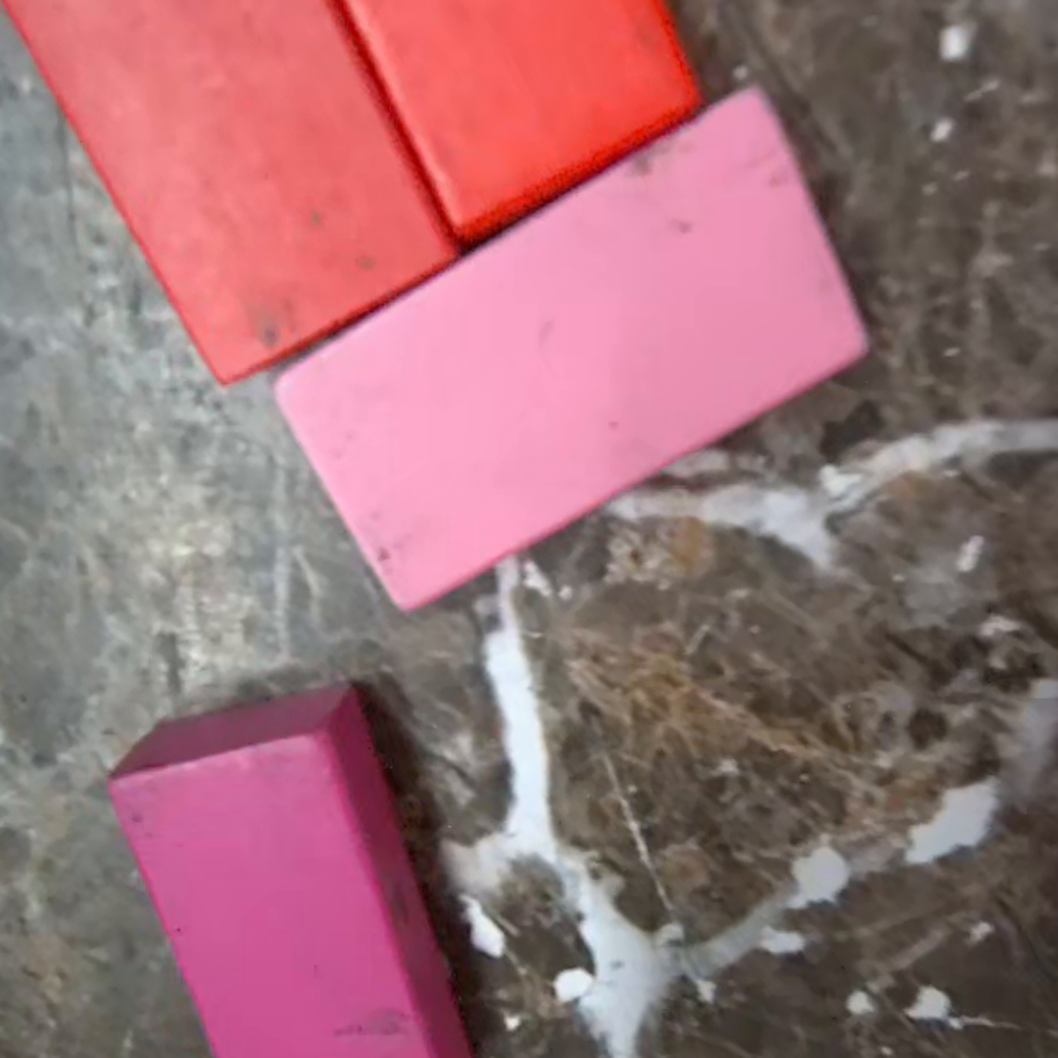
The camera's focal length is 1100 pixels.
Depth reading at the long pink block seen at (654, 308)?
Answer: 118 mm
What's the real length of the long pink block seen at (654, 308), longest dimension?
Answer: 60 mm
